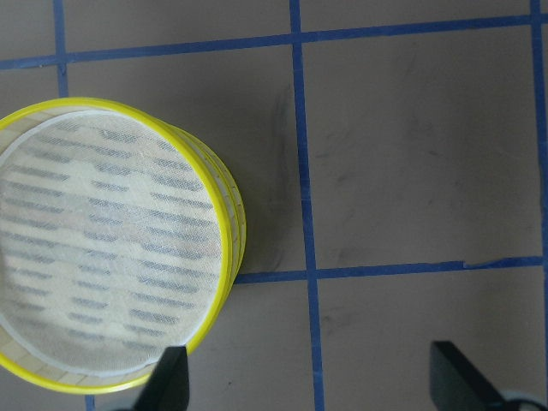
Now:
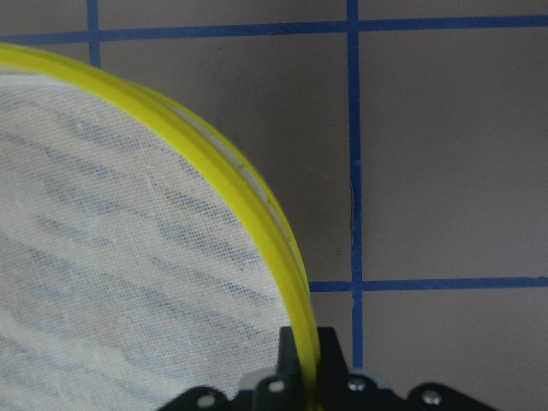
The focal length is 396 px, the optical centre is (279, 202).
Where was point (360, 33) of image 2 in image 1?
[542, 25]
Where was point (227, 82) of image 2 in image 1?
[421, 75]
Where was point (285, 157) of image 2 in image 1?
[477, 141]
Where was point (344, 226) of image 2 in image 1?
[534, 203]
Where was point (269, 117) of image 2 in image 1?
[461, 105]
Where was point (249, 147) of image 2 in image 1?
[443, 133]
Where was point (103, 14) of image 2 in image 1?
[305, 17]
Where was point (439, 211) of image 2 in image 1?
out of view
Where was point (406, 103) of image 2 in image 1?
out of view
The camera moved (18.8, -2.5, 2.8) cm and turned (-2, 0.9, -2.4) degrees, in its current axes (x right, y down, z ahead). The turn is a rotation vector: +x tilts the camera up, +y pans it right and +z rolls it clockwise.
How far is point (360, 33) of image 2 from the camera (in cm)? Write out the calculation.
Match in image 1: (542, 25)
Lens distortion: small
With the camera's turn undone = (542, 25) rotated by (2, -0.9, 2.4) degrees = (545, 21)
Shift in x = 545 - 360 = 185 px
Pixels from centre = 545 - 279 = 266 px
Depth = (focal length * move right - pixels from centre * move ahead) / shift = (396 * 18.8 - 266 * 2.8) / 185 = (7444.8 - 744.8) / 185 = 6700 / 185 = 36.2 cm
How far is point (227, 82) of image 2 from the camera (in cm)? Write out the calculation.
Match in image 1: (421, 75)
Lens distortion: small
With the camera's turn undone = (421, 75) rotated by (2, -0.9, 2.4) degrees = (421, 66)
Shift in x = 421 - 227 = 194 px
Pixels from centre = 421 - 279 = 142 px
Depth = (focal length * move right - pixels from centre * move ahead) / shift = (396 * 18.8 - 142 * 2.8) / 194 = (7444.8 - 397.6) / 194 = 7047.2 / 194 = 36.3 cm
